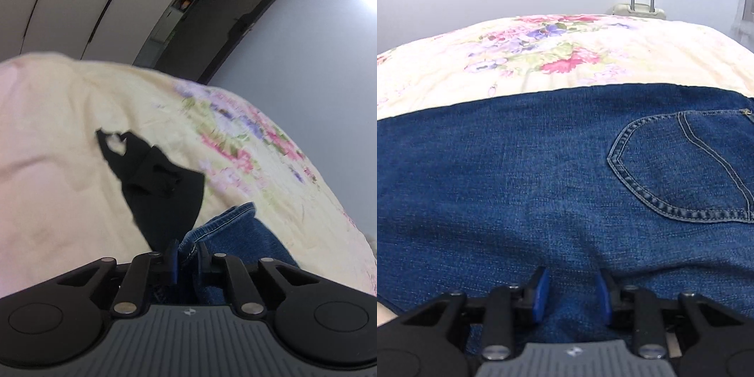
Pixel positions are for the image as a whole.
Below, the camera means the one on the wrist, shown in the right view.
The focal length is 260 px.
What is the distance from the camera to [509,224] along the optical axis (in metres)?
0.167

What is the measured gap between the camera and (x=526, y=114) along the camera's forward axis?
255 mm

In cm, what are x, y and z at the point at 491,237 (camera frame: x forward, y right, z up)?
(16.1, -4.7, -3.0)

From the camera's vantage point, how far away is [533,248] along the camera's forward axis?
0.154 meters

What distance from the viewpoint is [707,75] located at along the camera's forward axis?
0.348 m

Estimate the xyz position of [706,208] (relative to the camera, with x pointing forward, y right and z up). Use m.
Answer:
(0.161, 0.095, -0.012)

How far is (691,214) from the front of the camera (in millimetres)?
160

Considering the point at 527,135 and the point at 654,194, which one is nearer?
the point at 654,194

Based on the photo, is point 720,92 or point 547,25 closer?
point 720,92

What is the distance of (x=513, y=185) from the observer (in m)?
0.194

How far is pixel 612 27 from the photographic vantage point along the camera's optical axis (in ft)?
1.859

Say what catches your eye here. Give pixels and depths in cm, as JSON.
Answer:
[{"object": "floral bedspread", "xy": [613, 48], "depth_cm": 42.7}]

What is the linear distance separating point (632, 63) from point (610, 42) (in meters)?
0.131

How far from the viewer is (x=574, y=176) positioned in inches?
7.59

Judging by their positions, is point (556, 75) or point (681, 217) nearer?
point (681, 217)

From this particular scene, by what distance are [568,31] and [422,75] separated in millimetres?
332

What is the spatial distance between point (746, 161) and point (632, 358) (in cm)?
20.1

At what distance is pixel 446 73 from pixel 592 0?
5.343 feet
